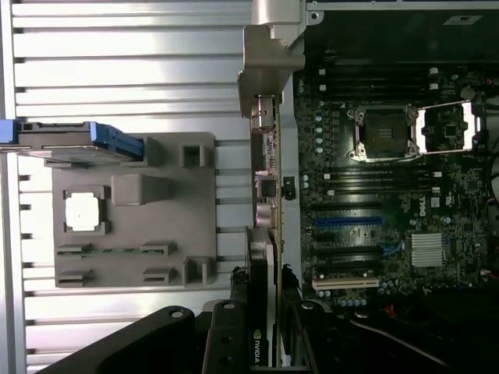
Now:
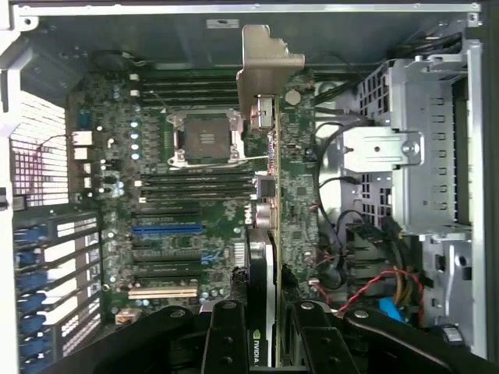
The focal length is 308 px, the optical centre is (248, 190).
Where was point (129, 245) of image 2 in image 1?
[309, 237]
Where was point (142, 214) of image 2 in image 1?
[322, 207]
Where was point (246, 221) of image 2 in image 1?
[421, 214]
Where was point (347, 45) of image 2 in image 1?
out of view
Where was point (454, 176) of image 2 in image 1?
out of view
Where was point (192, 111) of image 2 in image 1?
[371, 106]
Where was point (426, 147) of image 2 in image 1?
out of view
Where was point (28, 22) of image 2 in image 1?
[314, 16]
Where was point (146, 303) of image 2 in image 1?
[328, 294]
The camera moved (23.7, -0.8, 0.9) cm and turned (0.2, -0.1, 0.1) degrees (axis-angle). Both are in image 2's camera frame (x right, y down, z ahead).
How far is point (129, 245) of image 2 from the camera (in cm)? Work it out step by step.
In image 1: (309, 237)
Lens distortion: small
Corrected for the turn = (309, 237) rotated by (-0.2, 0.1, -0.1) degrees = (310, 238)
Disparity in x = 310 − 129 = 181 px
Pixels from centre = 310 − 248 = 62 px
Depth = (focal length × move right − pixels from centre × move ahead) ÷ disparity = (308 × 23.7 − 62 × 0.9) ÷ 181 = (7299.6 − 55.8) ÷ 181 = 7243.8 ÷ 181 = 40.0 cm
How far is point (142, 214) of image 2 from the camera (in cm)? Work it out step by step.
In image 1: (322, 207)
Lens distortion: small
Corrected for the turn = (322, 207) rotated by (-0.2, 0.1, -0.1) degrees = (323, 208)
Disparity in x = 323 − 142 = 181 px
Pixels from centre = 323 − 248 = 75 px
Depth = (focal length × move right − pixels from centre × move ahead) ÷ disparity = (308 × 23.7 − 75 × 0.9) ÷ 181 = (7299.6 − 67.5) ÷ 181 = 7232.1 ÷ 181 = 40.0 cm
